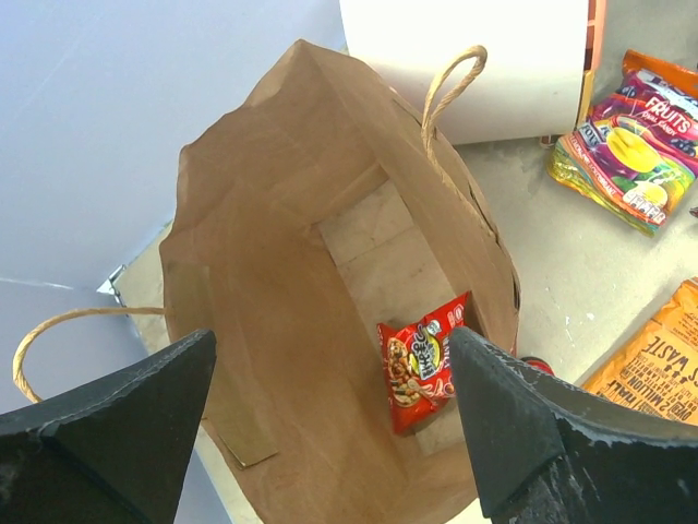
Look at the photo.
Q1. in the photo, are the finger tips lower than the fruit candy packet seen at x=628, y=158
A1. Yes.

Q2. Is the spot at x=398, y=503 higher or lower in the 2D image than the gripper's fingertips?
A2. The spot at x=398, y=503 is lower in the 2D image.

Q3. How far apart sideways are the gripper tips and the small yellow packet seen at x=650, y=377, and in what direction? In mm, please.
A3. Probably 273mm right.

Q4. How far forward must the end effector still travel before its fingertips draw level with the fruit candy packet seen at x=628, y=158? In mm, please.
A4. Still 261mm.

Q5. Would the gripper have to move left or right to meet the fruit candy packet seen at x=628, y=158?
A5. Right.

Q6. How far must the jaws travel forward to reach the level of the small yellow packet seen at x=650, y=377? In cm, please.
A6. Roughly 9.5cm ahead of the tips.

